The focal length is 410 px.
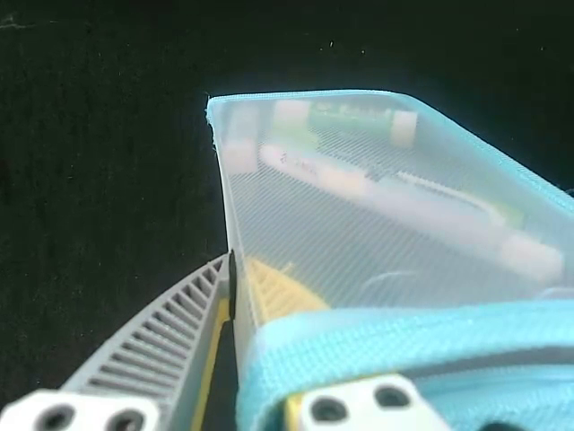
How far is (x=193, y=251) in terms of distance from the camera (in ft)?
0.979

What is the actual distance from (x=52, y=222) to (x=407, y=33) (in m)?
0.311

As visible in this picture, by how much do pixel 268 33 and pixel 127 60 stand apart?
11.7 cm

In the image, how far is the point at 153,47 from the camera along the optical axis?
33.7cm

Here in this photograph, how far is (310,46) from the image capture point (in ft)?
1.089

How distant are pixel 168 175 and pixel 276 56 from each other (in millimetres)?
130

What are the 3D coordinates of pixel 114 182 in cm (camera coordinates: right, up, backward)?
(-12.5, 2.1, -31.3)

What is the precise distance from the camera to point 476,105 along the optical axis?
1.033 ft

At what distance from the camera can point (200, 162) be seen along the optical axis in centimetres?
31.7

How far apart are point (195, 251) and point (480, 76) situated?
256 mm

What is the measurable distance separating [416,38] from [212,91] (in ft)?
0.553

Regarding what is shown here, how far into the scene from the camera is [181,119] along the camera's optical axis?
32.4cm

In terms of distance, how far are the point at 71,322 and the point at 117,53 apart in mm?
214

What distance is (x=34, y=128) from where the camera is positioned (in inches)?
12.72

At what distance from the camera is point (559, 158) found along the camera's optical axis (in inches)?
11.98

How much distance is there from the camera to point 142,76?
332mm

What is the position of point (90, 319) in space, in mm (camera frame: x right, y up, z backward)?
(-132, -77, -290)

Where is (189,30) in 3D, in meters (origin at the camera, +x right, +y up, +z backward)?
(-0.072, 0.148, -0.338)
